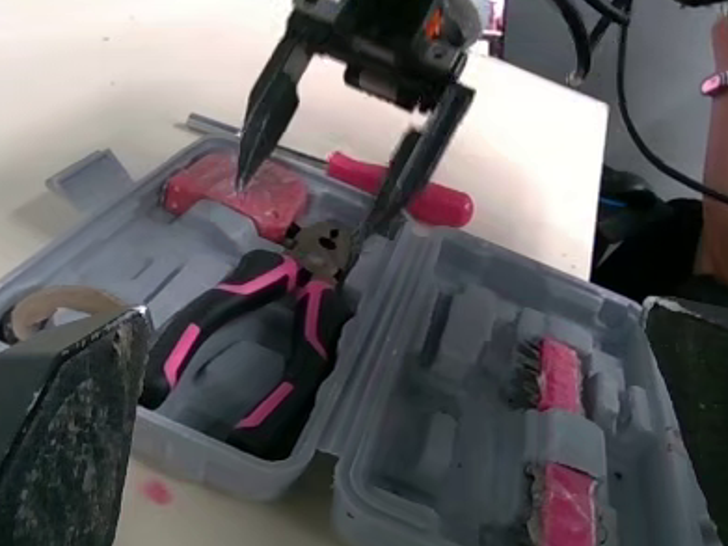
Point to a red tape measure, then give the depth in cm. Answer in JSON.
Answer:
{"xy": [237, 191], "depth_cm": 33.2}

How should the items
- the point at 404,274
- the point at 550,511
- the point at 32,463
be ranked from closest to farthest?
the point at 32,463
the point at 550,511
the point at 404,274

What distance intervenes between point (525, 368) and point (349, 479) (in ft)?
0.376

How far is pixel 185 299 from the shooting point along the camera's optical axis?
27.4 cm

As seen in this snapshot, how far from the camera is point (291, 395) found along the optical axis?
0.242 m

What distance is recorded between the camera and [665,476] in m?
0.263

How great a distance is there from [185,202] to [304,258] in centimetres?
6.1

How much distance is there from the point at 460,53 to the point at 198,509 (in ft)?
0.680

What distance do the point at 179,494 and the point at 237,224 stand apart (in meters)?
0.125

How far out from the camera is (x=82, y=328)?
3.32 inches

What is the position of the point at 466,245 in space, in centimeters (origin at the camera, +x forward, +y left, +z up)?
(36.8, -5.1, 1.4)

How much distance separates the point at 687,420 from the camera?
94 millimetres

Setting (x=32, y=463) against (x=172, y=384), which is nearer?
(x=32, y=463)

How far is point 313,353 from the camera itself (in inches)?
10.35

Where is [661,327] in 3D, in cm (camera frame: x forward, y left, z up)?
(10.3, -4.1, -0.8)

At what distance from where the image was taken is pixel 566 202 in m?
0.518

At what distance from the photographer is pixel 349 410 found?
9.68 inches

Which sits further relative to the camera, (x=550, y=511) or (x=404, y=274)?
(x=404, y=274)
